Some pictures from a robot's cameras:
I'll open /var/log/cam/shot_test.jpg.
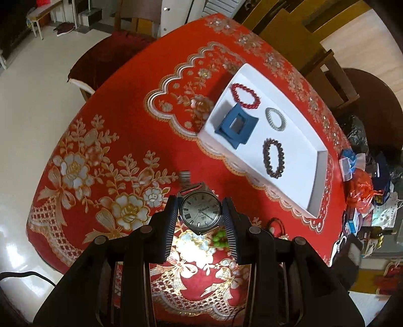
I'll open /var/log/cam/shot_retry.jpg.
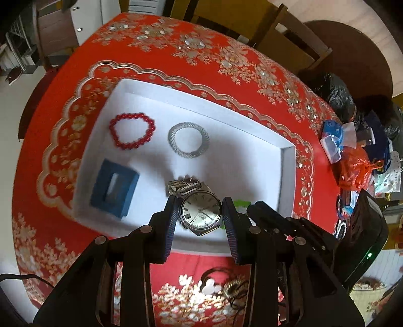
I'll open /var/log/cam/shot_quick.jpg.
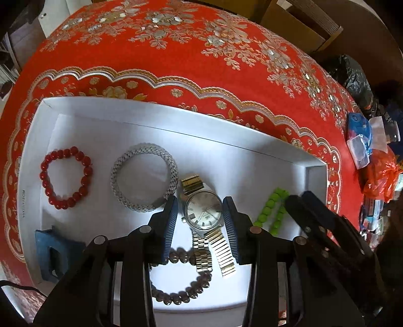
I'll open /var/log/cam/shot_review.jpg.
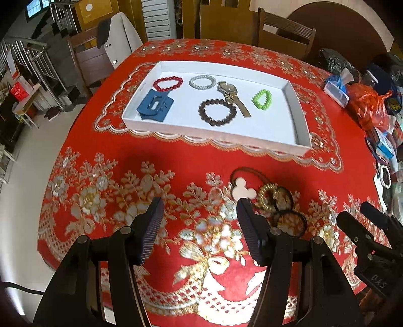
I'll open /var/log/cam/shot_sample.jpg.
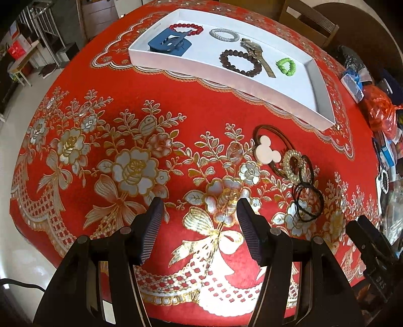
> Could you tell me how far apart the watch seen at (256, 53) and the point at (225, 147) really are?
Around 208 mm.
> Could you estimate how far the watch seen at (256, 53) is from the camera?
Around 219 mm.
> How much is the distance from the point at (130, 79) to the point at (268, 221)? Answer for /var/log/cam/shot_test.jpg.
Around 356 mm.
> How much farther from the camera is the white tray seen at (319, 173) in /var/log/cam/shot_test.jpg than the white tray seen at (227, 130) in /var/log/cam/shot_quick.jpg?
201 mm.
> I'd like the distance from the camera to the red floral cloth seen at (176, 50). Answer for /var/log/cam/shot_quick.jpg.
Around 158 mm.
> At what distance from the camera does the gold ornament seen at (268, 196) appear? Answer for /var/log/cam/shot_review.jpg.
Around 213 mm.
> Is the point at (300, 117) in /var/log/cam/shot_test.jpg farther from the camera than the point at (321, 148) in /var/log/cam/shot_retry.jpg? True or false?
False.
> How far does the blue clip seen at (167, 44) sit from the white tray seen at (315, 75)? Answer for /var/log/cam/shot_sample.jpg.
Around 309 mm.
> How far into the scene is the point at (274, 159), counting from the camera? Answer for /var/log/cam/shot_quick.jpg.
Around 168 mm.
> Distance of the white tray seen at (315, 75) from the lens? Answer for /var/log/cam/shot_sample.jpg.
Around 225 mm.
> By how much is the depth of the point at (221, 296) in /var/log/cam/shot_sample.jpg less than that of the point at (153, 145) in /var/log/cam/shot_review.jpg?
126 mm.
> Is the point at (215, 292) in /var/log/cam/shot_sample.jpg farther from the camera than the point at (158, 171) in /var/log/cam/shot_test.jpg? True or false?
False.
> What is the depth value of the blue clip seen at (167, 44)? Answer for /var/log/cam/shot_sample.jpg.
Around 191 mm.
